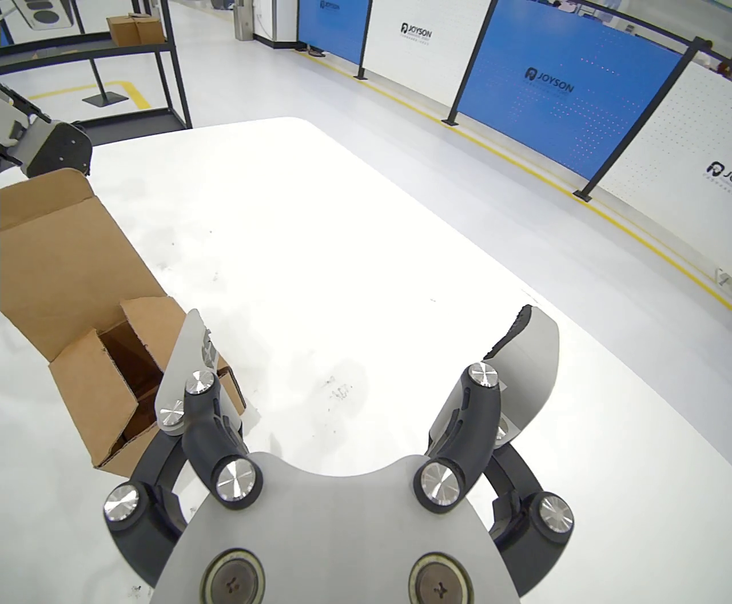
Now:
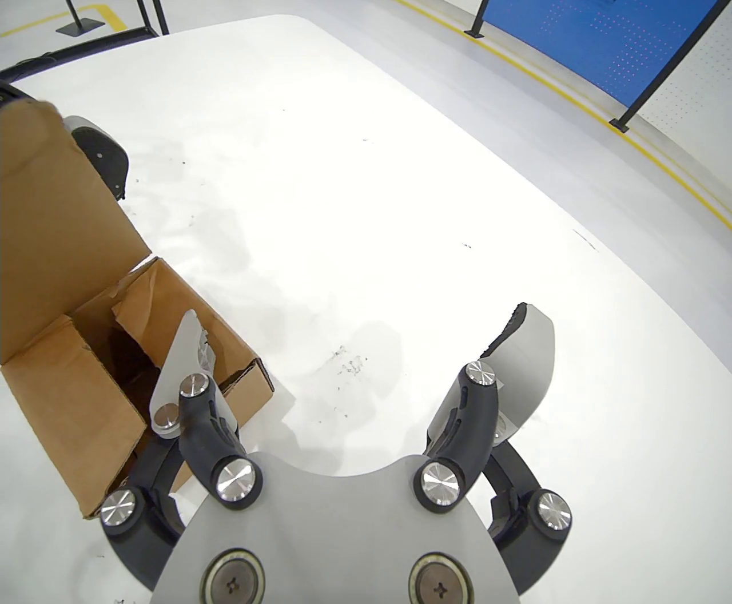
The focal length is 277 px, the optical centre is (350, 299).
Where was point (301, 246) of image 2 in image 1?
[301, 297]
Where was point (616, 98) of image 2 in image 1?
[578, 173]
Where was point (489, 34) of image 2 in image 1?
[463, 122]
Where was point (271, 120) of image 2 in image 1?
[281, 200]
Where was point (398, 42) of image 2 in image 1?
[386, 128]
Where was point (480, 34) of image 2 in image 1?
[455, 122]
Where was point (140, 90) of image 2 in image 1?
[176, 172]
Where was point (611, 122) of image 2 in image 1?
[574, 193]
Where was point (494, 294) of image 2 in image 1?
[456, 336]
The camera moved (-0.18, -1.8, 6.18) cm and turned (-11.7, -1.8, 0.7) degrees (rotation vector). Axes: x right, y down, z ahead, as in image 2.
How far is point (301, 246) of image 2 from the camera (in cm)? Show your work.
In image 1: (301, 297)
Lens distortion: small
Corrected for the turn = (301, 297) rotated by (11.7, 1.8, -0.7) degrees = (309, 240)
Shift in x = 309 - 301 = 8 px, too small to triangulate
Depth by eye ~ 25.1 cm
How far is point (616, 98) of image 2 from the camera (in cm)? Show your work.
In image 1: (578, 173)
Lens distortion: too large to triangulate
Depth by eye ~ 170.0 cm
